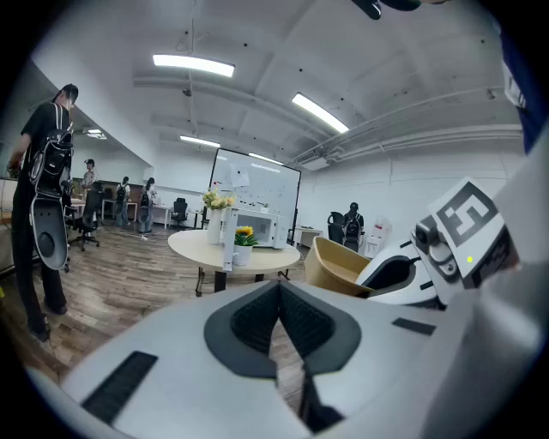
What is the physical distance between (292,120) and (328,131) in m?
1.025

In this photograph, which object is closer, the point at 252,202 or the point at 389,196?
the point at 252,202

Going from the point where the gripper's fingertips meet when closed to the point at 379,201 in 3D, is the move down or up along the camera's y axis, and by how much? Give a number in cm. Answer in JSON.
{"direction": "up", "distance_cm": 46.2}

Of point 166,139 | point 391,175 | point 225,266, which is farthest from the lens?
point 166,139

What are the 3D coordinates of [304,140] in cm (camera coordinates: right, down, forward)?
(84.9, -239.4, 351.7)

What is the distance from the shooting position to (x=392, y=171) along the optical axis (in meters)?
2.224

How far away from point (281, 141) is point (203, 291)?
4.272 meters

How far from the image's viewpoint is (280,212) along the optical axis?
177.6 cm

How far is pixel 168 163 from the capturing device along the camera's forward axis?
141.34 inches

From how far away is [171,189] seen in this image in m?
3.765

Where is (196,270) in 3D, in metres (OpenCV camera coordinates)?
(-1.230, 0.793, 1.734)

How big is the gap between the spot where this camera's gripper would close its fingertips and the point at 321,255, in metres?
0.145

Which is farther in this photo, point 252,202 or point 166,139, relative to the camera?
point 166,139

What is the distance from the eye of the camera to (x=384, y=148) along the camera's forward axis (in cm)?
204.3

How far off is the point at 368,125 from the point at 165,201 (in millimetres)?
6318

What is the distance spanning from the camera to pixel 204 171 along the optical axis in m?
4.207

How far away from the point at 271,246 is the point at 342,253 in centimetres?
75.9

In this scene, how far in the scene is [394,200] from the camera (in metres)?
2.168

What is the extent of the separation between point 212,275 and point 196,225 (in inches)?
128.39

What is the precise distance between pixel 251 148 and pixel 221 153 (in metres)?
3.174

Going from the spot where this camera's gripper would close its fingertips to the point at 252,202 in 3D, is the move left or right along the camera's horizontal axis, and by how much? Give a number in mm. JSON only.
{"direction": "left", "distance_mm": 301}

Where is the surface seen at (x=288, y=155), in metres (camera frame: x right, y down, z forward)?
(0.468, -2.356, 4.493)

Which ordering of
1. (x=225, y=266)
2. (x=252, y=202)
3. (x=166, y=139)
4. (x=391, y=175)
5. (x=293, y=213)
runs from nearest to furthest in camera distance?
1. (x=225, y=266)
2. (x=252, y=202)
3. (x=293, y=213)
4. (x=391, y=175)
5. (x=166, y=139)

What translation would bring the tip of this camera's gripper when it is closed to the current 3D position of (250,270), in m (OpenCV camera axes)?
(-0.120, 0.177, 0.441)

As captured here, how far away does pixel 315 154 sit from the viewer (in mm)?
3434

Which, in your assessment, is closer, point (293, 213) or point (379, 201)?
point (293, 213)

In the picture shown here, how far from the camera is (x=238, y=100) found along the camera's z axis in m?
2.178
